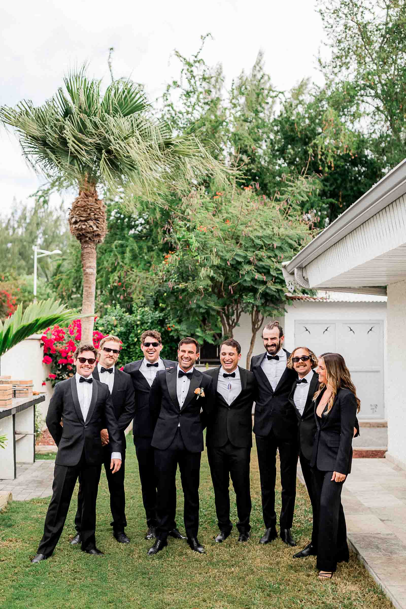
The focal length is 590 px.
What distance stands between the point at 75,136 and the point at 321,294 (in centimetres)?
662

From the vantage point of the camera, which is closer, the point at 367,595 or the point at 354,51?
the point at 367,595

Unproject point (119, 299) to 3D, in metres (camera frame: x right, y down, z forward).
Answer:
(-2.17, -0.13, 15.42)

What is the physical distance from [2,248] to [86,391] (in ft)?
164

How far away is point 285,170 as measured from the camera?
18.9m

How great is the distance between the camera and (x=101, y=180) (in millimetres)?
9820

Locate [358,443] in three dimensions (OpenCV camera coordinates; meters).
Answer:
(2.74, 2.45, 10.42)

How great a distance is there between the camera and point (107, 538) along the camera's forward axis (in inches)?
215

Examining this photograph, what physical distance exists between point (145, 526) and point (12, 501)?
172 centimetres

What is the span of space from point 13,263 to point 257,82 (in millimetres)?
36738

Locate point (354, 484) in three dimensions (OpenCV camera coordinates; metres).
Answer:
(1.87, 2.22, 7.30)

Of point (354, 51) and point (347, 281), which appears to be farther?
point (354, 51)

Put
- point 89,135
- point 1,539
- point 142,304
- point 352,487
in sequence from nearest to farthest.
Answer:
1. point 1,539
2. point 352,487
3. point 89,135
4. point 142,304

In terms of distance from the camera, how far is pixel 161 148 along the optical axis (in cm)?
940

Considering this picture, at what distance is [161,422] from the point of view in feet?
17.2

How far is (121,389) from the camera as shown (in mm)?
5406

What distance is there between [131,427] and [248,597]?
9218 mm

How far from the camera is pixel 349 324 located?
13.0 m

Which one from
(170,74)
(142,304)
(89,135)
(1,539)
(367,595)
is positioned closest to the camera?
(367,595)

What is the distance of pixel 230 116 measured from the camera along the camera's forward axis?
18281 millimetres

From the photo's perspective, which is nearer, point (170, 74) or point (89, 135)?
point (89, 135)

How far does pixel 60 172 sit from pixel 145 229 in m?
7.40

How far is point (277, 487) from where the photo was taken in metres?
7.53
